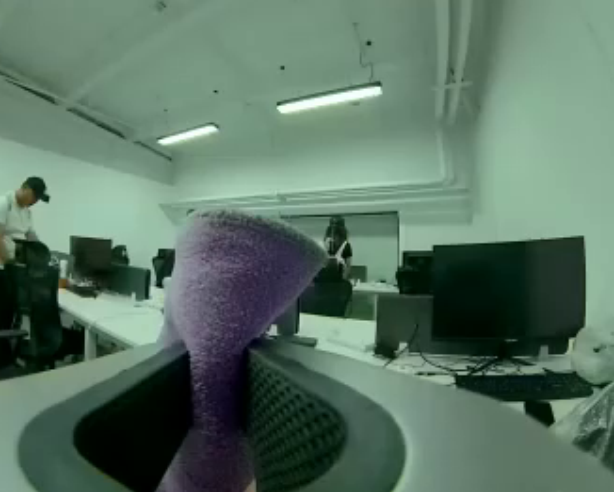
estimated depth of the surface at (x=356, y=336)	1.56 m
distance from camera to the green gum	Not in this picture
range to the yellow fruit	Not in frame
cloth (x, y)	(x=221, y=345)
